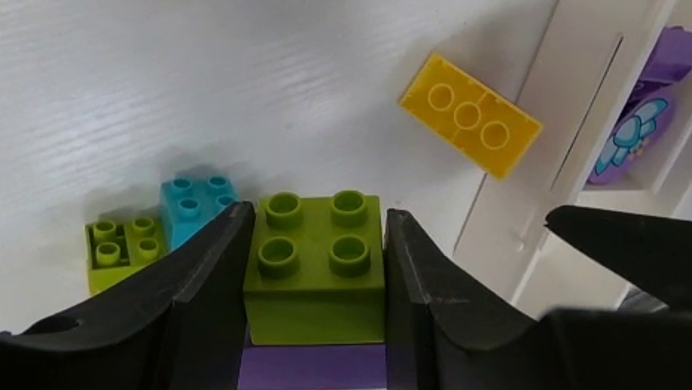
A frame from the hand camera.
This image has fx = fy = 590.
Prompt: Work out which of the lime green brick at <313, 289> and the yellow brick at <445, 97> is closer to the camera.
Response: The lime green brick.

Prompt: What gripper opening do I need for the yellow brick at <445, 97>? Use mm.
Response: 30 millimetres.

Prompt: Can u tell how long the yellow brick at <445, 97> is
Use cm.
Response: 6.3 centimetres.

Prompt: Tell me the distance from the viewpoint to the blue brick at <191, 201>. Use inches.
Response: 9.7 inches.

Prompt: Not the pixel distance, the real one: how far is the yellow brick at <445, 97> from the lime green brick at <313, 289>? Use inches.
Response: 6.7 inches.

